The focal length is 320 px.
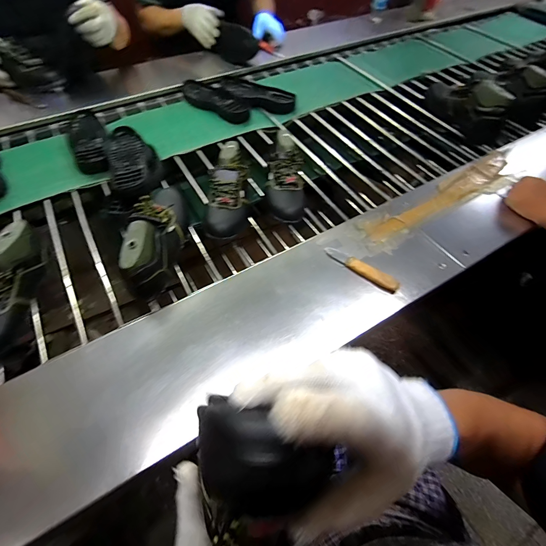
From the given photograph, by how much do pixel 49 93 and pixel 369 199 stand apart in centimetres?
108.4

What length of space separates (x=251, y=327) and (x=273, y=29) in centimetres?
127.5

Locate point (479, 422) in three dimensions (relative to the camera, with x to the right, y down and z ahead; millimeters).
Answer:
(201, 145, 308)

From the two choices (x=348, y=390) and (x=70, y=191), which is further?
(x=70, y=191)

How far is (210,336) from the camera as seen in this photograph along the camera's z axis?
56.0cm

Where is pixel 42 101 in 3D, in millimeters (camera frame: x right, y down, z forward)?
(-744, -552, 1023)

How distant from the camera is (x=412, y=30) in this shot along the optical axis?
59.65 inches

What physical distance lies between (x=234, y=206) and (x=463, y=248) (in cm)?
51.3

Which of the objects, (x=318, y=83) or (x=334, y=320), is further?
(x=318, y=83)

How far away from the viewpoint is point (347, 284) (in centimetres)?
63.1

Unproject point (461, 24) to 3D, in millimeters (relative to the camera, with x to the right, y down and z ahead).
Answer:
(983, -1296, 1657)

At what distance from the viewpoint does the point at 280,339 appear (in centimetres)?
56.3

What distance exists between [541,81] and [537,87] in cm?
3.1

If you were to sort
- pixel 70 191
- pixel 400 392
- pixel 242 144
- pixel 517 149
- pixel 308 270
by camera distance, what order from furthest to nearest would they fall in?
pixel 517 149 > pixel 242 144 > pixel 70 191 > pixel 308 270 > pixel 400 392

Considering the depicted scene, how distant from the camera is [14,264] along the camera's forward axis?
0.575 m

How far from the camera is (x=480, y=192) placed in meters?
0.817

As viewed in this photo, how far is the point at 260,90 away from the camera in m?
1.114

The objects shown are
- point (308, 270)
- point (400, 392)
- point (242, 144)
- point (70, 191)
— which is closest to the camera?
point (400, 392)

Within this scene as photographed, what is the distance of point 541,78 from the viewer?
1001mm

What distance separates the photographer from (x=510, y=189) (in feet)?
2.581

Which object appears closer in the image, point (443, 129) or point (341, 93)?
point (443, 129)

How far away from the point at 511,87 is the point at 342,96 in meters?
0.565

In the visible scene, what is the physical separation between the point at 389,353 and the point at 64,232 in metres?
1.198
